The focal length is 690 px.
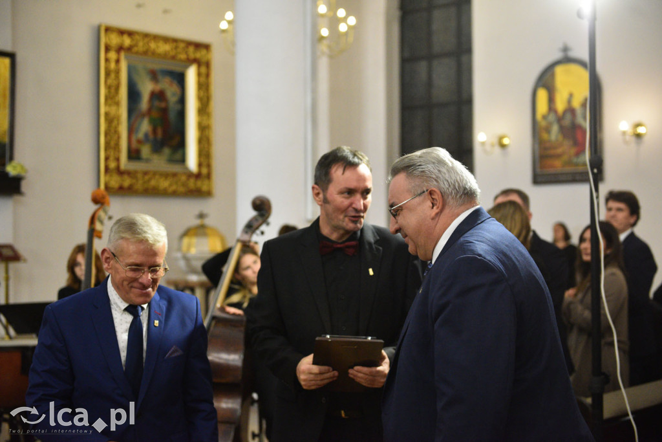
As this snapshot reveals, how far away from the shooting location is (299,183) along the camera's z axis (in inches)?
264

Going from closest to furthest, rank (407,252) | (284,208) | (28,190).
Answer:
(407,252) < (284,208) < (28,190)

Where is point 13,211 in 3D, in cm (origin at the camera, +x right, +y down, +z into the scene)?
(-383, -11, 827)

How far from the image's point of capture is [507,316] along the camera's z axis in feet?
5.70

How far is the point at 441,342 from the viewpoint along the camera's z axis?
5.80 feet

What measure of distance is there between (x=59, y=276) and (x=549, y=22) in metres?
7.40

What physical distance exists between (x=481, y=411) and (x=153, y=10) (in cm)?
920

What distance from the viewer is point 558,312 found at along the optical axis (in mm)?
3916

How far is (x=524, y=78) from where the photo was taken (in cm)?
982

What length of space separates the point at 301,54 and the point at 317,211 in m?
1.84

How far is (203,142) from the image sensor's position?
1012 centimetres

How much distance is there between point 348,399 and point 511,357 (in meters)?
1.01

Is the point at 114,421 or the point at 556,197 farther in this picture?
the point at 556,197

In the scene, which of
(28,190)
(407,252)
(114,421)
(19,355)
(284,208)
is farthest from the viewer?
(28,190)

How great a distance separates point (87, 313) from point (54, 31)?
751cm

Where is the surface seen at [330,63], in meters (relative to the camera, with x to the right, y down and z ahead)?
(0.00, -2.42, 10.58)

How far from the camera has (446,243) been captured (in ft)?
6.46

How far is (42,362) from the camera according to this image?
229 centimetres

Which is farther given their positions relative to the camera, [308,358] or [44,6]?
[44,6]

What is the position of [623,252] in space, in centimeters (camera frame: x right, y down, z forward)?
(223, 24, 524)

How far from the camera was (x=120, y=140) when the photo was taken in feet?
30.6

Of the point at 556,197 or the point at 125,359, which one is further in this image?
the point at 556,197

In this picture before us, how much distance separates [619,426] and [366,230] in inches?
83.3
